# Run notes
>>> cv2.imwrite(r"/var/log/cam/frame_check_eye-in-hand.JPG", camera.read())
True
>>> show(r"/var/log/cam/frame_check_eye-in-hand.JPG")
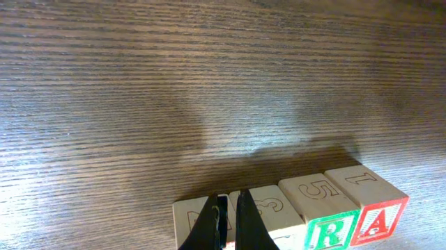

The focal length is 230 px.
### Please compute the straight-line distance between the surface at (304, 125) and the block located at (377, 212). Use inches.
2.3 inches

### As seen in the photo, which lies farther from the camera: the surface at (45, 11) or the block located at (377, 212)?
the block located at (377, 212)

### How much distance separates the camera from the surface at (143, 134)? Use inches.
3.9 inches

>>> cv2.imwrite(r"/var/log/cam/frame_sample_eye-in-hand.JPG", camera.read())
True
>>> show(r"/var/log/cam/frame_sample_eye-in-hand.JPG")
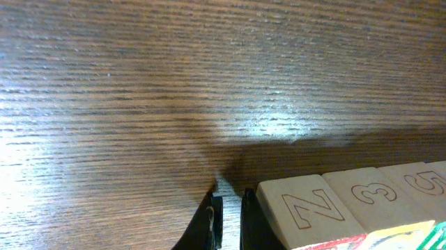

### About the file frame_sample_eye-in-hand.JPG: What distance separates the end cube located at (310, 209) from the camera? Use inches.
3.2 inches

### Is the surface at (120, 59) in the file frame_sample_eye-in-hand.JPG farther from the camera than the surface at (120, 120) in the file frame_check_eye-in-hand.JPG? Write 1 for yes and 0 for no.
0

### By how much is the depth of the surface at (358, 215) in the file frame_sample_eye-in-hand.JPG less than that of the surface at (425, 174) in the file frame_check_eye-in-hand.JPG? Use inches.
3.4 inches

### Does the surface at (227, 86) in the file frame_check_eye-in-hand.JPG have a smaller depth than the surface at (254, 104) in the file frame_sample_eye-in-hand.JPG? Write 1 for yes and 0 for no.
0

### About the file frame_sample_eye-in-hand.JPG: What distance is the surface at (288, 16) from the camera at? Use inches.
2.5 inches

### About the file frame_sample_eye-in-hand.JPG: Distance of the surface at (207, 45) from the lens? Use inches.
2.5 inches

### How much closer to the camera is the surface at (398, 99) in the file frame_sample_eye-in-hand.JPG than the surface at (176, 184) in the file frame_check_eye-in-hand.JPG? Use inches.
1.0 inches

